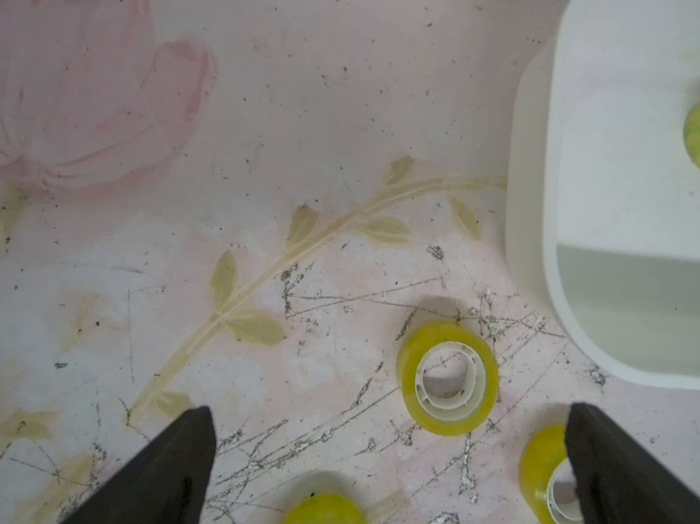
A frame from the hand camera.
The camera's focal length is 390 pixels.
### Question for the scene: gripper goes 0.031 m ahead in its facing direction — is the yellow tape roll located at (453, 415) still beyond it?
Yes.

### I need to center on the yellow tape roll located at (453, 415). Shift left or right?
Right.

